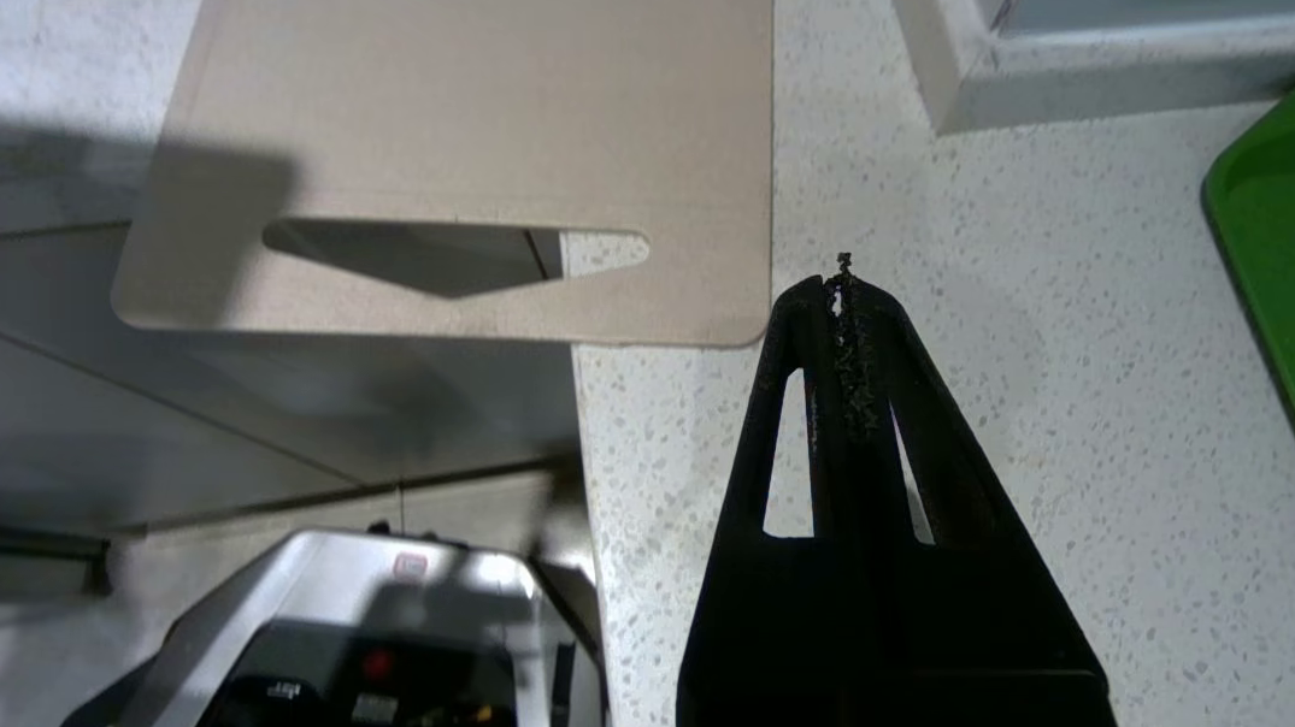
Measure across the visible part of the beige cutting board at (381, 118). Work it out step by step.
Physical span: about 24.2 cm
Opposite edges: (167, 117), (770, 120)
Apparent span = sqrt((770 - 167)^2 + (120 - 117)^2) = 603 px
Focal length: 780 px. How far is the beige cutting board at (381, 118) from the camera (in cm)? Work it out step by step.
Depth = focal length * physical span / apparent span = 780 * 24.2 / 603 = 31.3 cm
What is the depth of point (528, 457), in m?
1.03
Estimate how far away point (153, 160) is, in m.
0.30
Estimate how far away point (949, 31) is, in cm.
32.5
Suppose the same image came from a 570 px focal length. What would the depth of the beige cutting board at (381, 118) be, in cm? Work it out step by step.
Depth = focal length * physical span / apparent span = 570 * 24.2 / 603 = 22.9 cm
